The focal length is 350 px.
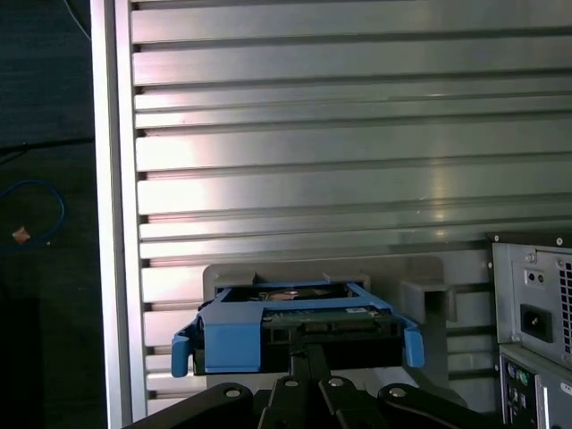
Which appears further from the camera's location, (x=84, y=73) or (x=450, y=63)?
(x=84, y=73)

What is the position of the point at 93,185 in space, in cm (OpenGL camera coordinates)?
(-61.3, 10.5, -111.6)

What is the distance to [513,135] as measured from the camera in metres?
0.330

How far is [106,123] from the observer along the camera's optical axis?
321 mm

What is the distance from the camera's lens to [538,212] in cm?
32.9

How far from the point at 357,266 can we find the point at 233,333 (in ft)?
0.590

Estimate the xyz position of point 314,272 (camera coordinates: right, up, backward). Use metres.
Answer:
(0.025, -0.048, -0.317)

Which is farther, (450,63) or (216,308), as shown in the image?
(450,63)

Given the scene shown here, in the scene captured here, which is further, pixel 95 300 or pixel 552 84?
pixel 95 300

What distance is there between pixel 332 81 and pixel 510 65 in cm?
17.0

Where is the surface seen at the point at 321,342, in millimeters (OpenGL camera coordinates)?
(17, -59, -167)

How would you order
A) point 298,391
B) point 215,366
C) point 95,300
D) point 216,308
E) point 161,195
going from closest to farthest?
point 298,391 → point 215,366 → point 216,308 → point 161,195 → point 95,300

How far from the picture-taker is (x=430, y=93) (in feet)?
1.077

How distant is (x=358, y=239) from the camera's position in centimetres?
32.5

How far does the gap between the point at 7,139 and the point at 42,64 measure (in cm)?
26.9

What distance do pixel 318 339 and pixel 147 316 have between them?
0.685 ft

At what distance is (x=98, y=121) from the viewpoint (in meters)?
0.322

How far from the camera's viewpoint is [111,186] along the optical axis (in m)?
0.320

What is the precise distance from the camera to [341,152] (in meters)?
0.325

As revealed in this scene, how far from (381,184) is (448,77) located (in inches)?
4.73

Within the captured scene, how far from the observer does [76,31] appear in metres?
1.144

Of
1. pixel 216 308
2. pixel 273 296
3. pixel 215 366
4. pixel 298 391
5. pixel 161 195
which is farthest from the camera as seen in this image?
pixel 161 195

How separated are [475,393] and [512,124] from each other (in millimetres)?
253
